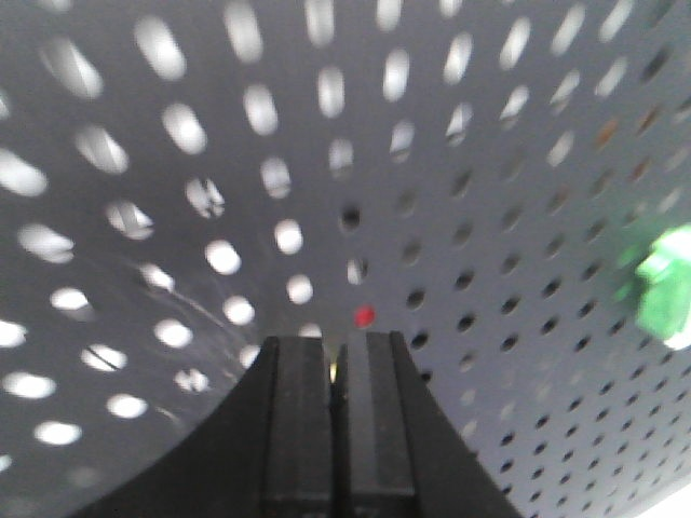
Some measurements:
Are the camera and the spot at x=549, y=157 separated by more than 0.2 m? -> No.
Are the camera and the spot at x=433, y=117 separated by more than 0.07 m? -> Yes.
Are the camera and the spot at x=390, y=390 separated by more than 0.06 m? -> Yes.
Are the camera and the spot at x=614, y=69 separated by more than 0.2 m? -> No.
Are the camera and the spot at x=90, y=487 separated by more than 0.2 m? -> No.
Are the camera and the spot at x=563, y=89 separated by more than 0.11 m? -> Yes.
